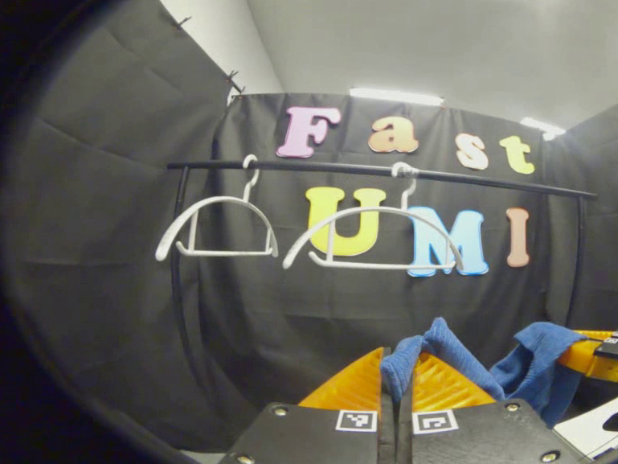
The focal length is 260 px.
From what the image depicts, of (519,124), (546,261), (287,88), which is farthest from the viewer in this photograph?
(287,88)

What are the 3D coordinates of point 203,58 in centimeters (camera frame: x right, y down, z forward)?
(-64.8, -95.0, 95.3)

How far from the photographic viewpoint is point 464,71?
1.63m

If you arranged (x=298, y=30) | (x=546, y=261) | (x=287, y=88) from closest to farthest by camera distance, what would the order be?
(x=546, y=261) → (x=298, y=30) → (x=287, y=88)

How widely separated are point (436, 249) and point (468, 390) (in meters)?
0.89

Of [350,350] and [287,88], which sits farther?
[287,88]

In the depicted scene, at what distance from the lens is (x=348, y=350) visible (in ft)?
2.75

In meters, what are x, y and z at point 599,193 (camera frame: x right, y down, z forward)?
(1.260, -0.180, 0.569)

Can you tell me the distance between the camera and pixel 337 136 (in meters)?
1.15

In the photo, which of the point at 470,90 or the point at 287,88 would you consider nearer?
the point at 470,90

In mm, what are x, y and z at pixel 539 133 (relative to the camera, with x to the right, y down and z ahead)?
(1048, -537, 757)

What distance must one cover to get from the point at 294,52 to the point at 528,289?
287.3 centimetres

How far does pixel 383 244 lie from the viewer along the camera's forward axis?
0.97m

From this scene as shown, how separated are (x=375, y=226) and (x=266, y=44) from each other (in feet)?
7.93

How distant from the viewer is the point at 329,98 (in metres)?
1.19

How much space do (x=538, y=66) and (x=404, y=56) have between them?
129.8cm

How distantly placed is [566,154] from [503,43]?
4.776ft

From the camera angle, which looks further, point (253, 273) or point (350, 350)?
point (253, 273)

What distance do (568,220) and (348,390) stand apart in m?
1.12

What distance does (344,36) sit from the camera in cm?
167.7

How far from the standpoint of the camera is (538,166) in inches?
28.99

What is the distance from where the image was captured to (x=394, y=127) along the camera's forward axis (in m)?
1.09

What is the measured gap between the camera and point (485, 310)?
743mm
